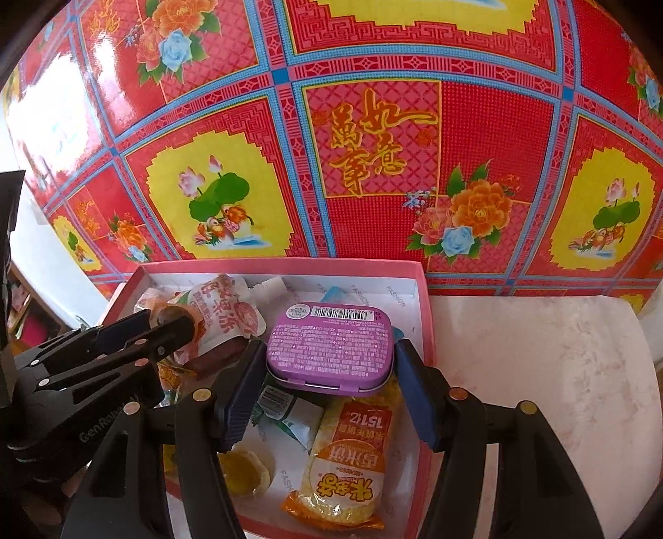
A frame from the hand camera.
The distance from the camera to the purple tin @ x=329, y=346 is 0.109 metres.
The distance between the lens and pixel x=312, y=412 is 0.114 metres.
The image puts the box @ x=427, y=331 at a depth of 0.131 metres.
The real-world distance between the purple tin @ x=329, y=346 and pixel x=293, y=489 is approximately 0.089 metres.
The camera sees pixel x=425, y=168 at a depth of 0.118 metres.
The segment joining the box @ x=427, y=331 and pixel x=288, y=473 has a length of 0.113 metres.
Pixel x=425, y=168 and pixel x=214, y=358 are 0.168 metres apart.
